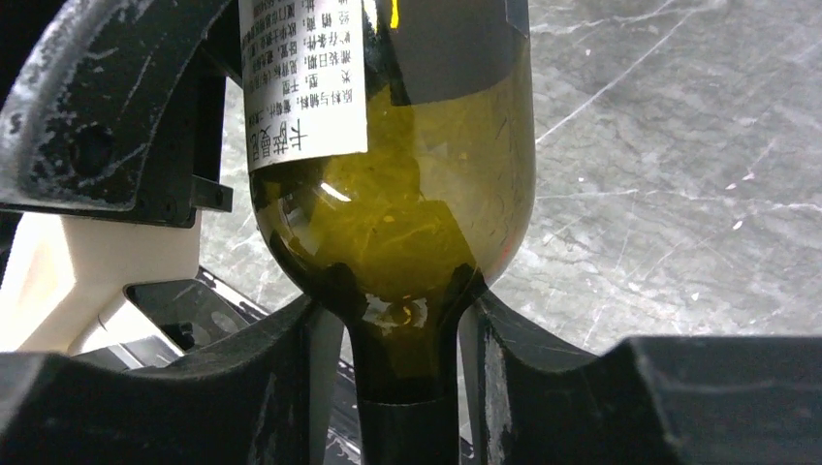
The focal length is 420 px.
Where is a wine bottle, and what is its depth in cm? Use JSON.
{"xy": [386, 81], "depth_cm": 8.7}
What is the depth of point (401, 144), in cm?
9.0
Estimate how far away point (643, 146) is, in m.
0.35
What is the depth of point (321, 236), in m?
0.10
